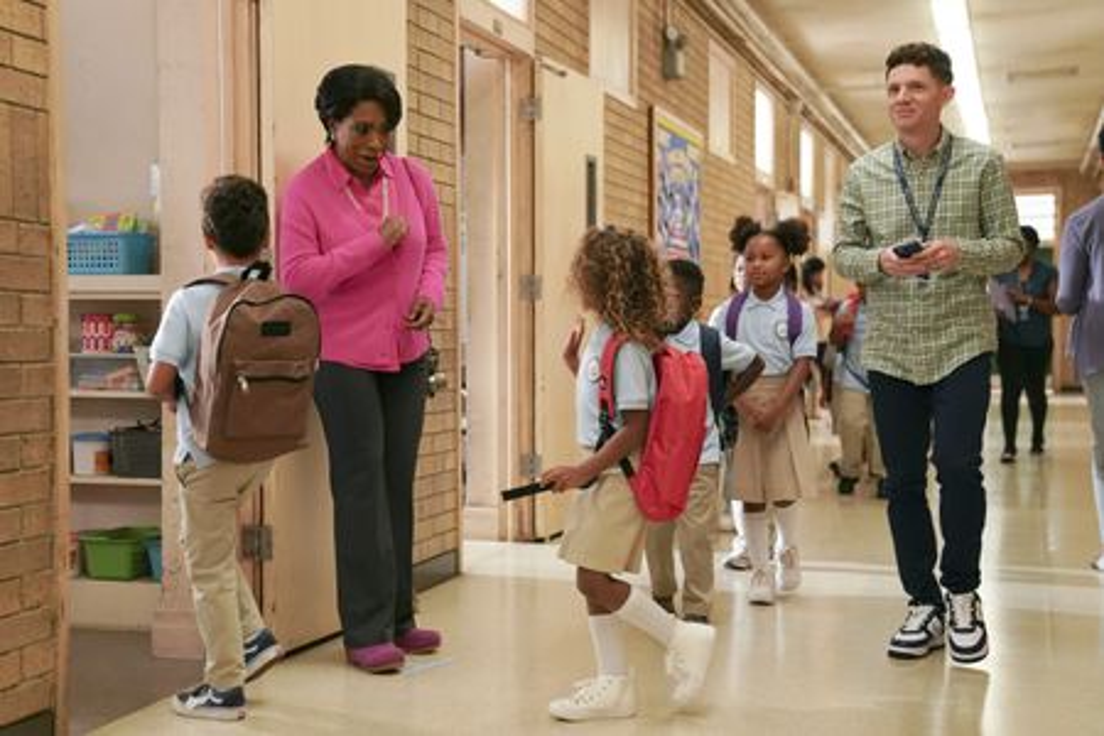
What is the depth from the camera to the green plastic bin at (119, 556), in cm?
400.4
